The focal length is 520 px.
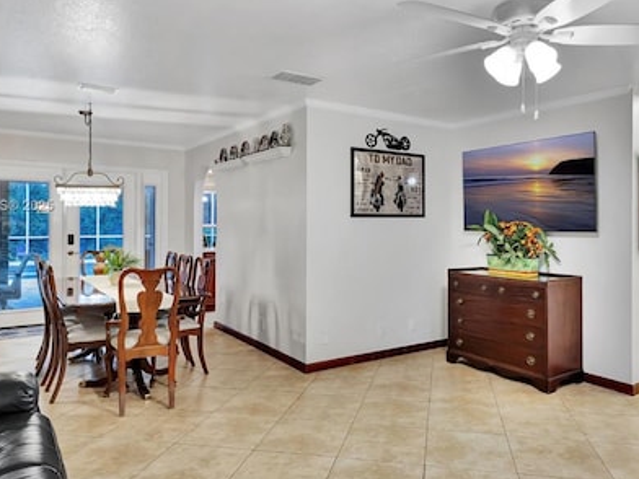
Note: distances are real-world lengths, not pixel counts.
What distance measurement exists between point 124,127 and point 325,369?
3.45 meters

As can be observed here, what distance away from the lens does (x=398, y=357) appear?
497 cm

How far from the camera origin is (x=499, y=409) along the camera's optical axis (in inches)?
141

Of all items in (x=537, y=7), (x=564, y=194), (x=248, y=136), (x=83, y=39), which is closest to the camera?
(x=537, y=7)

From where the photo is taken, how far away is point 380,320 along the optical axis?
490cm

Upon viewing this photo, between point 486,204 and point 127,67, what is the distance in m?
3.33

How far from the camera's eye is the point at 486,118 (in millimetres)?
4892

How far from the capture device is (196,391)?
4153 mm

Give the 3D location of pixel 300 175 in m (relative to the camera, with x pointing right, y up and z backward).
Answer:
(-0.15, 0.56, -4.48)

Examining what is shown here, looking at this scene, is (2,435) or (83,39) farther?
(83,39)

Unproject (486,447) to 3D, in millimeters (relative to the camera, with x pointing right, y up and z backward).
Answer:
(979, -1204, -3020)

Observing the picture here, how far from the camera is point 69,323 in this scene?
4437 millimetres

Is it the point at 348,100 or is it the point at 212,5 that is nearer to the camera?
the point at 212,5

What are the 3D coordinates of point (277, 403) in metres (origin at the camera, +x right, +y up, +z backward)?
(-0.28, -1.17, -3.85)

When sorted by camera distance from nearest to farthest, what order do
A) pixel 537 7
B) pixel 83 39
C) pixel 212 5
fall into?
pixel 537 7
pixel 212 5
pixel 83 39

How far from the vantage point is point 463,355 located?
4665mm

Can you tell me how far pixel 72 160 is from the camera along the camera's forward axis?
6647 millimetres

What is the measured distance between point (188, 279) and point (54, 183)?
8.54 ft

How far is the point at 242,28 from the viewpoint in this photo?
8.94 feet

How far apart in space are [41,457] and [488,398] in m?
2.93

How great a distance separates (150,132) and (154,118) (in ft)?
2.97

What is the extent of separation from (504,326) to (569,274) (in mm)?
705
